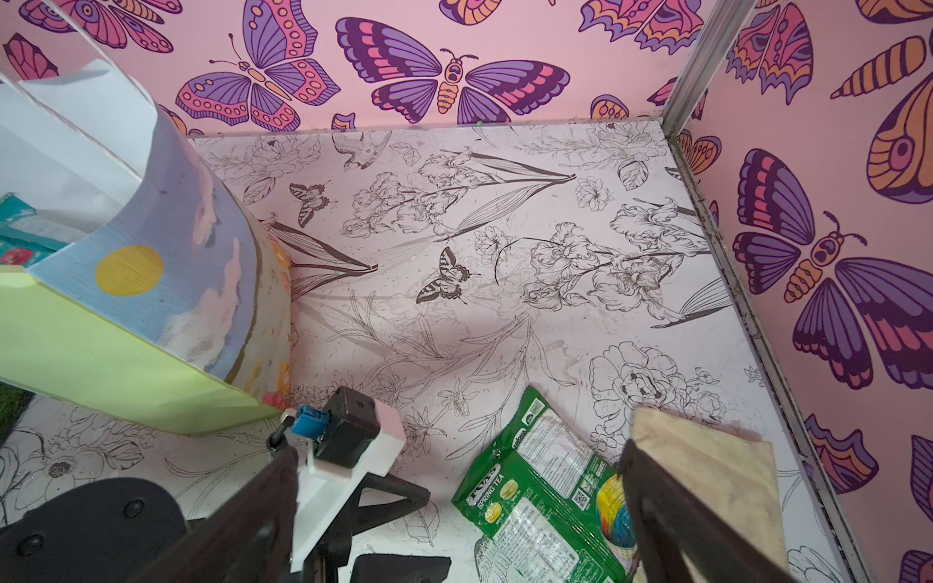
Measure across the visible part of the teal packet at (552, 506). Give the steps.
True span ≈ 12.0 cm
Opposite edges: (503, 555), (601, 459)
Apparent span = sqrt((601 - 503)^2 + (555 - 459)^2) = 137 px
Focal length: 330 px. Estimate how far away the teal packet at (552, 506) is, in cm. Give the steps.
Distance from the camera = focal length * true span / apparent span = 330 * 12.0 / 137 = 28.9 cm
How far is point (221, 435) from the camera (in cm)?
36.8
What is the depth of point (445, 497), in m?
0.330
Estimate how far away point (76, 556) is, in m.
0.120
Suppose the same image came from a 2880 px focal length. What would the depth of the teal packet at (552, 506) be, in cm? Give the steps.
Distance from the camera = focal length * true span / apparent span = 2880 * 12.0 / 137 = 252.3 cm
